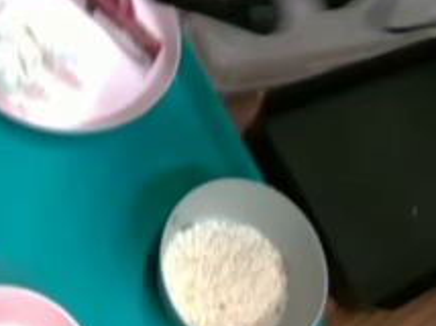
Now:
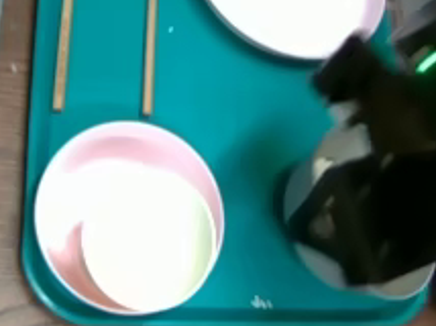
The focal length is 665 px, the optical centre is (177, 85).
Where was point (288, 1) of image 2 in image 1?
[82, 66]
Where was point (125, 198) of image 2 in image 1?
out of view
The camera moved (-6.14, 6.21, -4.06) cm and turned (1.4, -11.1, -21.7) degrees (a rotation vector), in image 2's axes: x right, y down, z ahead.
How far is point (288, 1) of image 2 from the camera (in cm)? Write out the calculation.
Match in image 1: (82, 66)
Lens distortion: small
Corrected for the turn = (82, 66) rotated by (-1.4, 11.1, 21.7) degrees = (219, 73)
Parallax in y = 73 - 1 = 72 px
Pixels from centre = 73 - 85 = -12 px
Depth = (focal length × move down - pixels from centre × move ahead) / parallax = (665 × 6.21 - (-12) × (-4.06)) / 72 = (4129.65 - 48.72) / 72 = 4080.93 / 72 = 56.7 cm
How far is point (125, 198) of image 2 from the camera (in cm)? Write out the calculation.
Match in image 1: out of view, so can't triangulate
Estimated depth ≈ 43.3 cm
